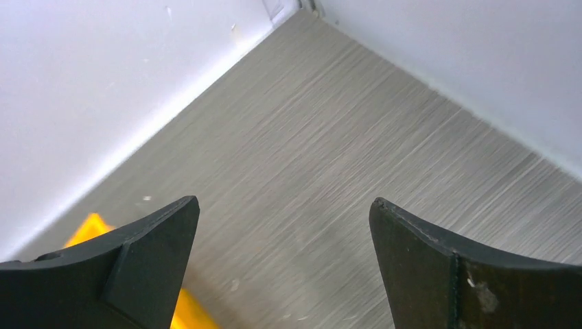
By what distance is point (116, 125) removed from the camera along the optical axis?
19.17 inches

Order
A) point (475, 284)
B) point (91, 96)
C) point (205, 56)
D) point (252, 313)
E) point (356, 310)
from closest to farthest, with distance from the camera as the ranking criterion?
point (475, 284)
point (356, 310)
point (252, 313)
point (91, 96)
point (205, 56)

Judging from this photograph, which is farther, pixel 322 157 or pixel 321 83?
pixel 321 83

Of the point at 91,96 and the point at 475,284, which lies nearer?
the point at 475,284

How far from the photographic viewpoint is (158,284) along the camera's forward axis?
0.10m

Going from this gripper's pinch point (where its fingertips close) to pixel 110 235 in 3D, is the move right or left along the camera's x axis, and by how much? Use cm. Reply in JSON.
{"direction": "left", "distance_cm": 5.2}

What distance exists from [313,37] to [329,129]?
0.566 feet

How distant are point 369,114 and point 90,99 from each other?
40.7 cm

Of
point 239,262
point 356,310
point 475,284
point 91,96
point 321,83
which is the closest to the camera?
point 475,284

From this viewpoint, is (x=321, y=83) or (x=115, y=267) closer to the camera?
(x=115, y=267)

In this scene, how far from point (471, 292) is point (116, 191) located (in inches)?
20.59

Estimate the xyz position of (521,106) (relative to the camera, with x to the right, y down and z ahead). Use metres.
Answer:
(0.225, -0.059, 0.282)

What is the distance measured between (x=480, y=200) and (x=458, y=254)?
0.825 ft

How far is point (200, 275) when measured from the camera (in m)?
0.36

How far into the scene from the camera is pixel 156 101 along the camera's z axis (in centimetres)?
49.6

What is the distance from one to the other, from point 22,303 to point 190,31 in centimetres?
47.8

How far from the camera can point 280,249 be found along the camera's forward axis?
33.7 centimetres

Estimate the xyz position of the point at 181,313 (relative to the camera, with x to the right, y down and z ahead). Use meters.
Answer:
(-0.103, 0.141, 0.285)

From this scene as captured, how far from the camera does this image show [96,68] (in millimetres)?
422

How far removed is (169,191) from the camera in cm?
43.6

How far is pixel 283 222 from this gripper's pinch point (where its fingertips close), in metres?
0.20

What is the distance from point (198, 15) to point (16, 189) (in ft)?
1.31

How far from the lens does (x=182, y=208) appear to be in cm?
12.9

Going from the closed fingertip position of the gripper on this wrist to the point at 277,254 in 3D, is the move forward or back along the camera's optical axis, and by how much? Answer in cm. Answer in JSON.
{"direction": "forward", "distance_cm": 18.6}

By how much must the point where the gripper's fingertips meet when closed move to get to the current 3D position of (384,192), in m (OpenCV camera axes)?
(0.108, 0.009, 0.170)

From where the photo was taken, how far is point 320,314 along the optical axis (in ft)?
0.96

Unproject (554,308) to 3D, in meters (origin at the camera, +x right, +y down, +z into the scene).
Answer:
(0.046, 0.024, 0.051)
